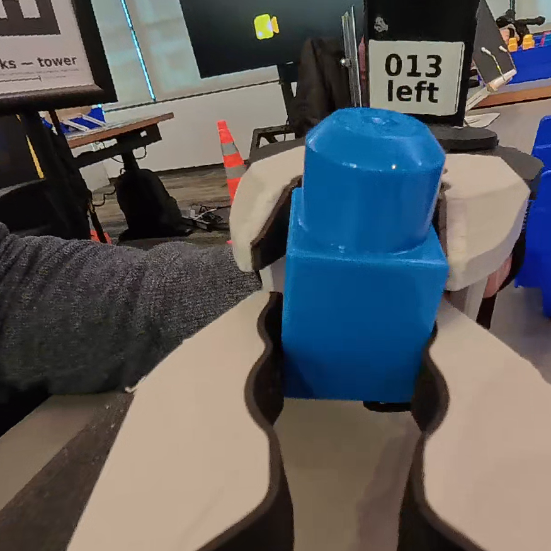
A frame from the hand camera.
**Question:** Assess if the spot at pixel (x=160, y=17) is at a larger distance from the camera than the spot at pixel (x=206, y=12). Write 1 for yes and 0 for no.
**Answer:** 1

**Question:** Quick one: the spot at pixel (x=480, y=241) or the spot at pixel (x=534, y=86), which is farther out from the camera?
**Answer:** the spot at pixel (x=534, y=86)

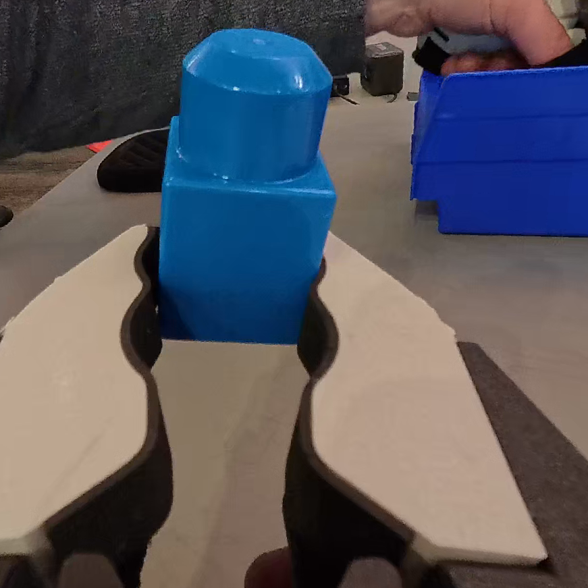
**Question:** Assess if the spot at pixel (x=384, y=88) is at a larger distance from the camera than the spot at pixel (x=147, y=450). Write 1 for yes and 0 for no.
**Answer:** 1

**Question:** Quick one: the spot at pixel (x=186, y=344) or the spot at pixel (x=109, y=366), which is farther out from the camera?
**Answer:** the spot at pixel (x=186, y=344)

